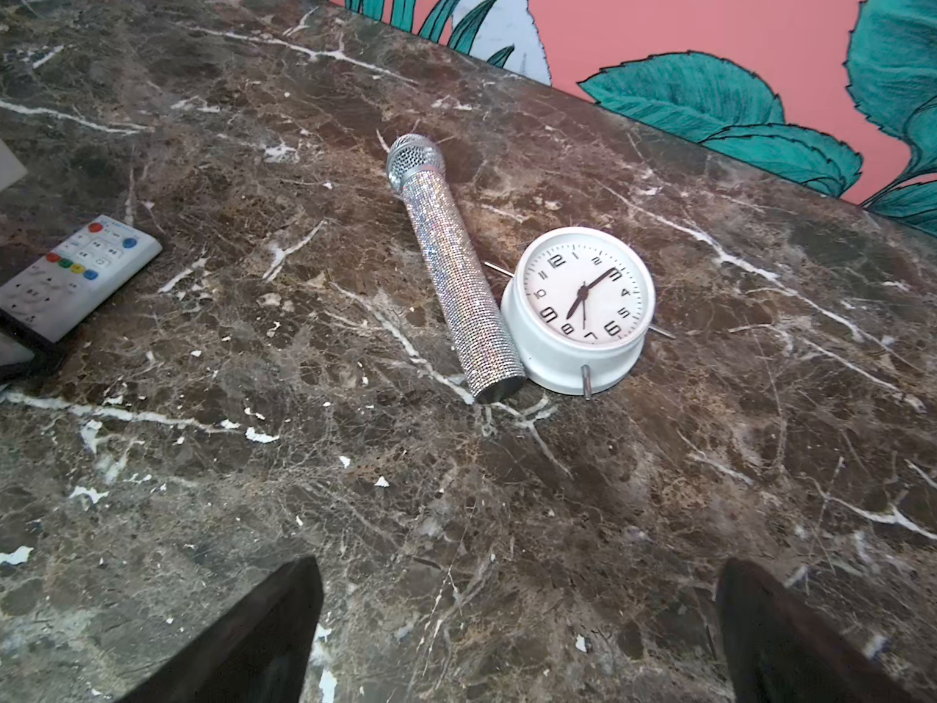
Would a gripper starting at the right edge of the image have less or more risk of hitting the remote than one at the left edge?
Less.

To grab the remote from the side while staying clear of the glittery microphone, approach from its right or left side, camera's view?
Left.

